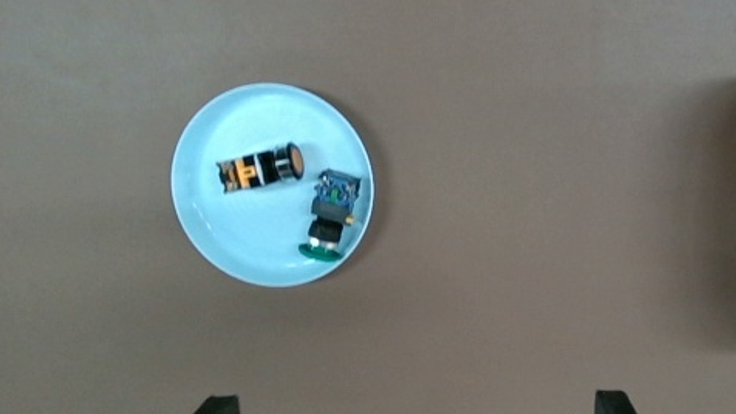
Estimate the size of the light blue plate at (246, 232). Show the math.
True span ≈ 18.6 cm
Edges: (272, 84), (272, 286)
Span in pixels = 286 − 84 = 202 px
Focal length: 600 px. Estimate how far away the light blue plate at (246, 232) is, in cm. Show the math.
Depth = focal length × true span / span in pixels = 600 × 18.6 / 202 = 55.2 cm
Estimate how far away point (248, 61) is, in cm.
54.2
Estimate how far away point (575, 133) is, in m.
0.54
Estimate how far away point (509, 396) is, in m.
0.58
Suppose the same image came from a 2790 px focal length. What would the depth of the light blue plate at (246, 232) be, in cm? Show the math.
Depth = focal length × true span / span in pixels = 2790 × 18.6 / 202 = 256.9 cm
